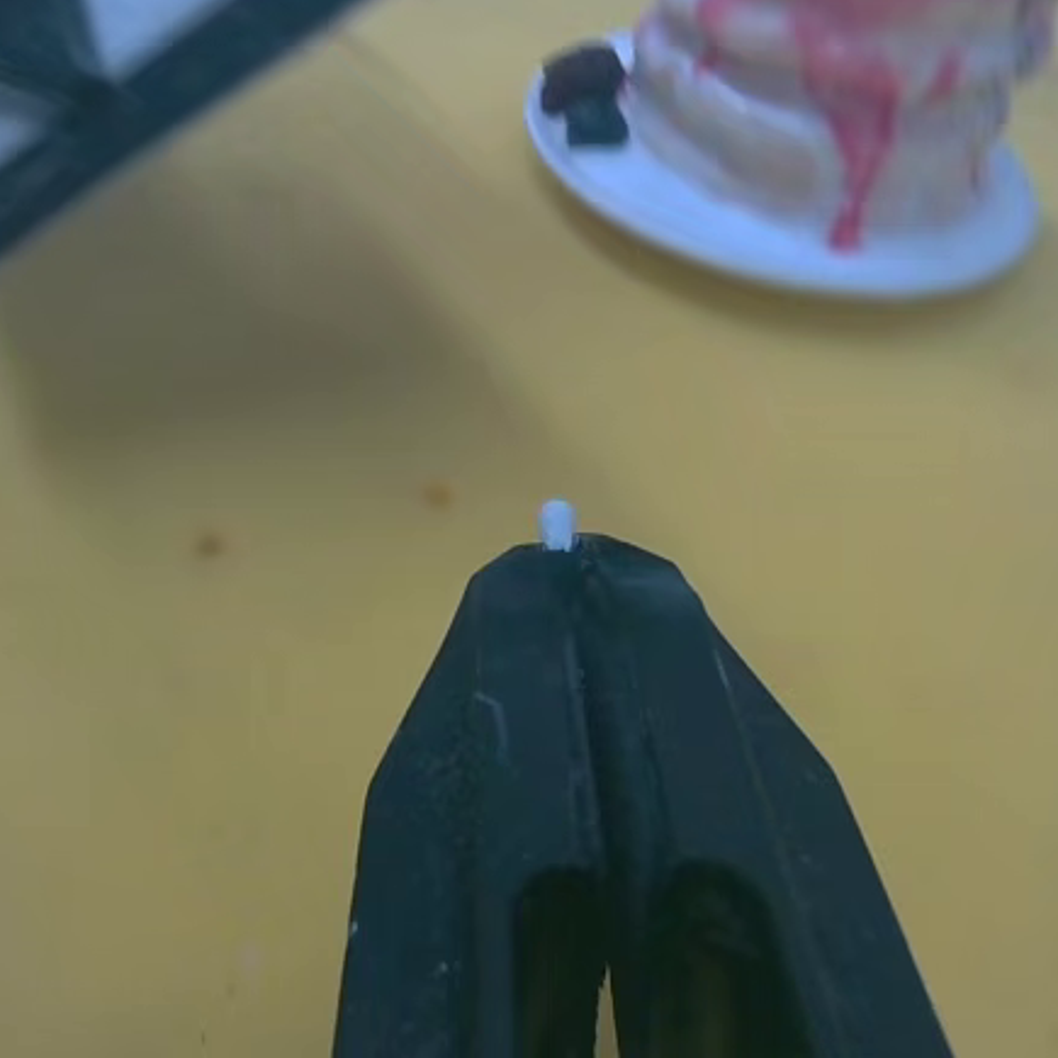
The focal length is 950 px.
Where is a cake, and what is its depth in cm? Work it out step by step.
Position in the image: (837, 42)
Edge pixels: (633, 70), (1032, 70)
Size in the image = 1032 - 633 = 399 px
True size ≈ 8.0 cm
Depth = focal length · true size / size in the image = 950 · 8.0 / 399 = 19.0 cm
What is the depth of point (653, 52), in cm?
20.8
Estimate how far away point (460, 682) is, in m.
0.07
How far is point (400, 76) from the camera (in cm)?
26.0
